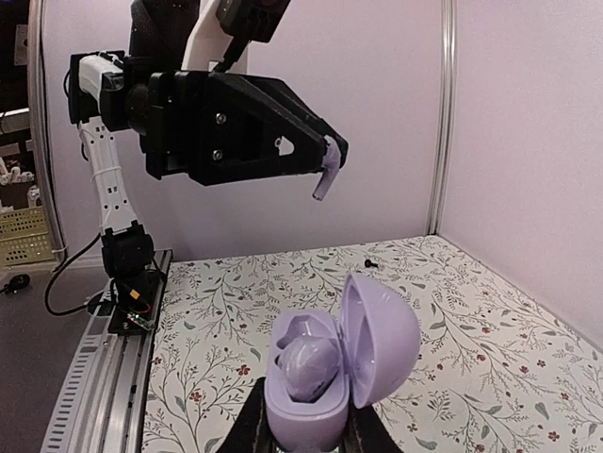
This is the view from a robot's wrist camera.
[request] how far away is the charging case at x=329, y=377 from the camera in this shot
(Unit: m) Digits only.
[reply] 0.067
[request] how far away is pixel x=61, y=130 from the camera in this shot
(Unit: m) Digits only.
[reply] 0.564
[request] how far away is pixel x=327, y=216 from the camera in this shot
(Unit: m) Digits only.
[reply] 0.819
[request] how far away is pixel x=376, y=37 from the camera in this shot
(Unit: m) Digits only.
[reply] 0.681
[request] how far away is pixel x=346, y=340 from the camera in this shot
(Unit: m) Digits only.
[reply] 0.079
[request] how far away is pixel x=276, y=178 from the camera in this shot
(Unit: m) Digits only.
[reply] 0.750
